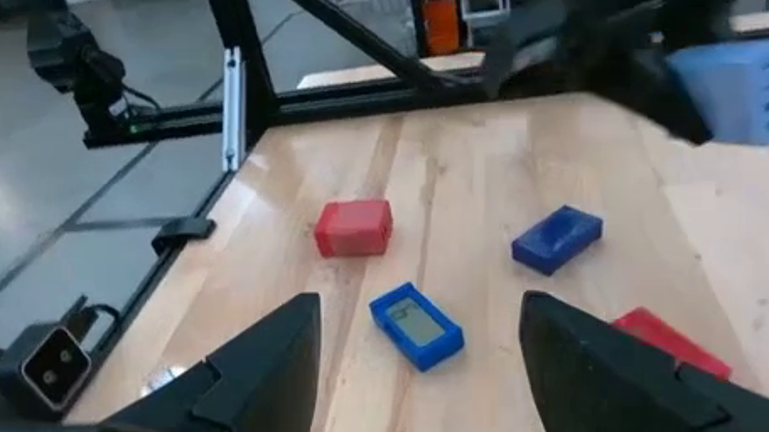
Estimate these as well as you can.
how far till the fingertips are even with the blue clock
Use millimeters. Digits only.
212

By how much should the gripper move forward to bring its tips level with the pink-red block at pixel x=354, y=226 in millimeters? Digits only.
312

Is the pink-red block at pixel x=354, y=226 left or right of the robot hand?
left

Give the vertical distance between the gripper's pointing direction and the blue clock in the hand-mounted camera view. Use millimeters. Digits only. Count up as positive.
-132

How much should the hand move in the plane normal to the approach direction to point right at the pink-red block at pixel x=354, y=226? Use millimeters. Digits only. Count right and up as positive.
-20, -103

